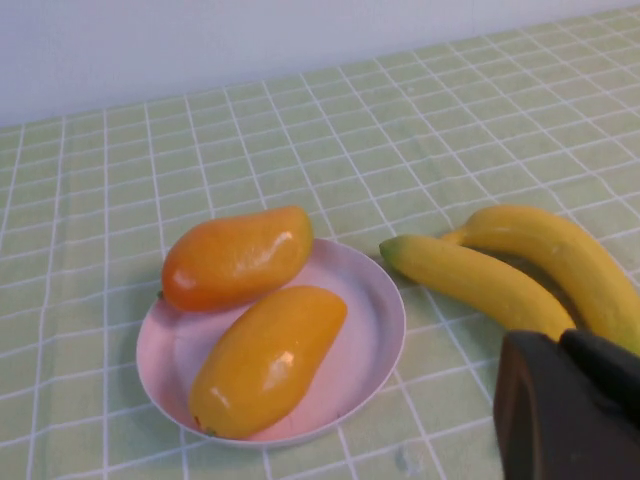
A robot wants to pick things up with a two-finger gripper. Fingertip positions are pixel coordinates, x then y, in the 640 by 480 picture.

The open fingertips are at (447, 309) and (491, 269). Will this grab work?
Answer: Yes

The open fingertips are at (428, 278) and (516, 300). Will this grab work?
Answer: No

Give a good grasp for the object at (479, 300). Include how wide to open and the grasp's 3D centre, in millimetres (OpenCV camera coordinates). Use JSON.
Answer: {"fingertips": [[471, 341], [539, 281]], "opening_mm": 78, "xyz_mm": [133, 44, 424]}

